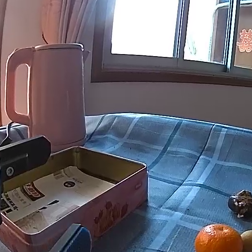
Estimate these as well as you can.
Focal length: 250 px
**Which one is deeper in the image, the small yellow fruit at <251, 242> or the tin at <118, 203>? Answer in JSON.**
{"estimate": "tin"}

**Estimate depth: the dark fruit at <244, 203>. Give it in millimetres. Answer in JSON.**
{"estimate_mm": 278}

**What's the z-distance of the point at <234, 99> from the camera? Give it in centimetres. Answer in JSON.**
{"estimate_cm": 187.2}

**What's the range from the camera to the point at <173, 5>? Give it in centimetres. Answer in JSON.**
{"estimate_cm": 155.7}

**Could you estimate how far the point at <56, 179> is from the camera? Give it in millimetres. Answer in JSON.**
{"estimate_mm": 388}

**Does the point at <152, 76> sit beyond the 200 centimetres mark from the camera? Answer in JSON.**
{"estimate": false}

